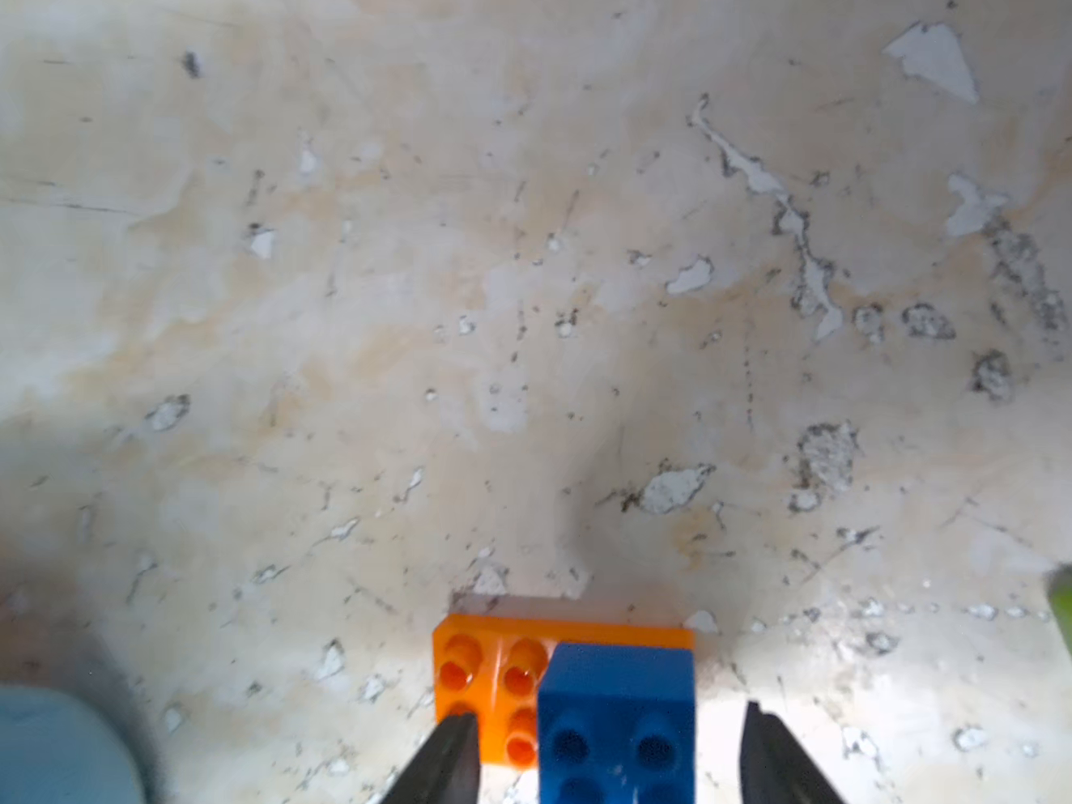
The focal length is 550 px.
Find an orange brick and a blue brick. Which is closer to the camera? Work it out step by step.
Orange brick: at (490, 654), depth: about 12.7 cm
Blue brick: at (614, 701), depth: about 10.3 cm
Depths: 10.3 < 12.7
Answer: blue brick
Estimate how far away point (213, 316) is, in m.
0.143
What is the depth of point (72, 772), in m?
0.137
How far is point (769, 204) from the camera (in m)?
0.118
